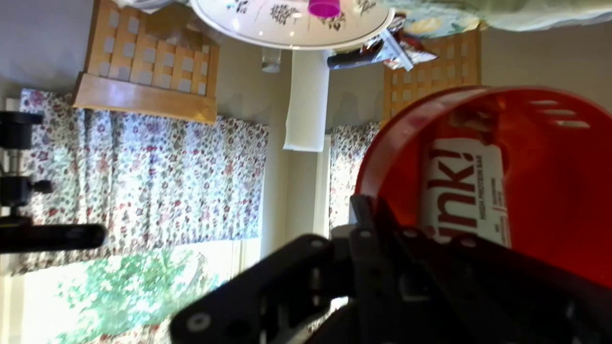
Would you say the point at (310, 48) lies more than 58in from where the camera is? no
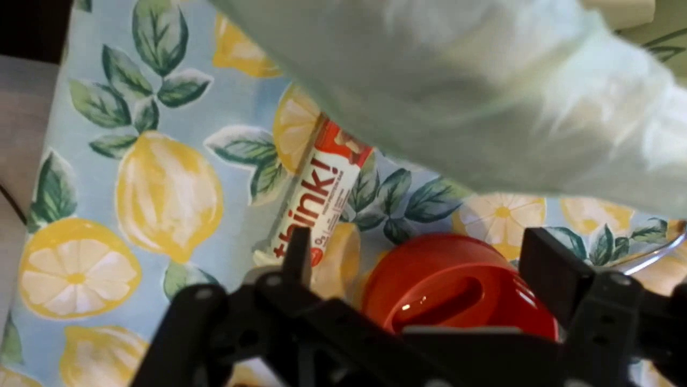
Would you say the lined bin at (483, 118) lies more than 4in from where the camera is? no
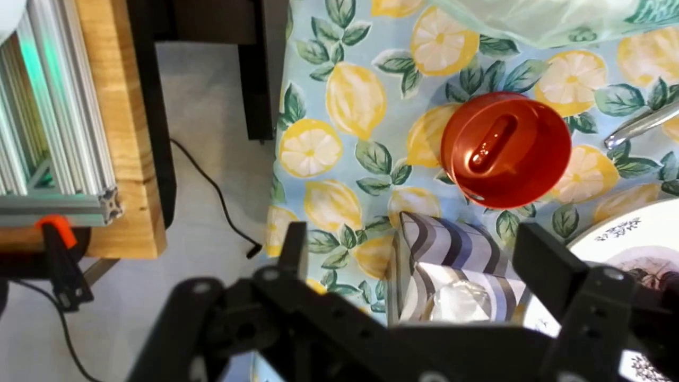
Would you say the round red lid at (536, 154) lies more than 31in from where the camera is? no
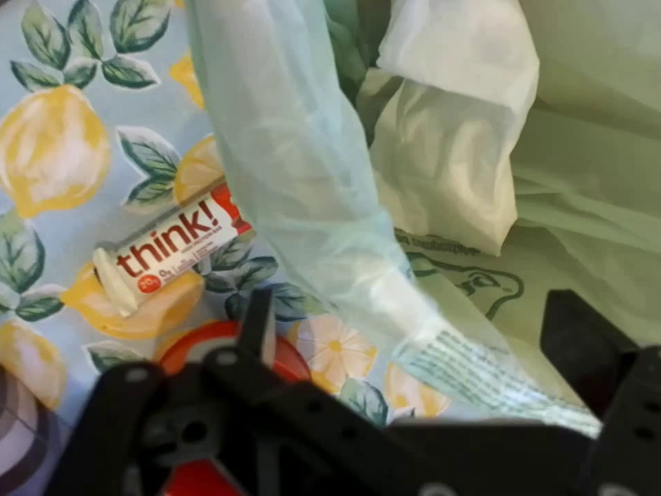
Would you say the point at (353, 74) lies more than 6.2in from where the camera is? yes
